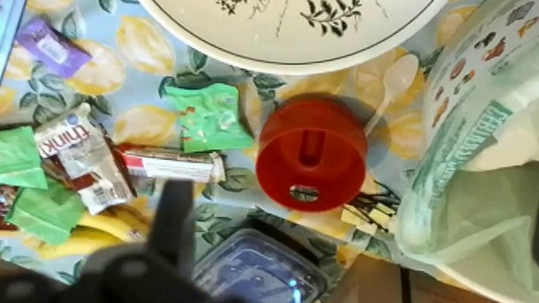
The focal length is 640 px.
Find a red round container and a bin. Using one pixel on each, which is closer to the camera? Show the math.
Red round container: pixel (312, 154), depth ~ 76.2 cm
Bin: pixel (509, 293), depth ~ 54.3 cm
Comparison: 54.3 < 76.2
Closer to the camera: bin
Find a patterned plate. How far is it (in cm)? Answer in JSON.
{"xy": [291, 2], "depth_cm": 64.3}
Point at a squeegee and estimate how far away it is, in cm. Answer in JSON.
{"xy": [16, 5], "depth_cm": 71.2}
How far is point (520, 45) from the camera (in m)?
0.471
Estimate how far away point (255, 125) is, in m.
0.757
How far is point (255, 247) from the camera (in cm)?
80.6
